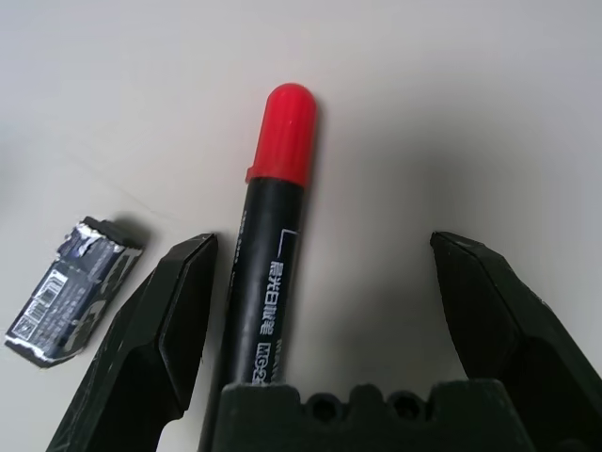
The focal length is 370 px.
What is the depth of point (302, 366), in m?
0.121
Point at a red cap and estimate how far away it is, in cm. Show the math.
Location: (283, 155)
Edges: (260, 131), (313, 138)
Apparent size = sqrt((313 - 260)^2 + (138 - 131)^2) = 53 px
Actual size: about 1.7 cm
Distance from the camera = focal length * actual size / apparent size = 370 * 1.7 / 53 = 11.9 cm
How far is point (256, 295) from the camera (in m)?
0.106
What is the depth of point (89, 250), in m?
0.108
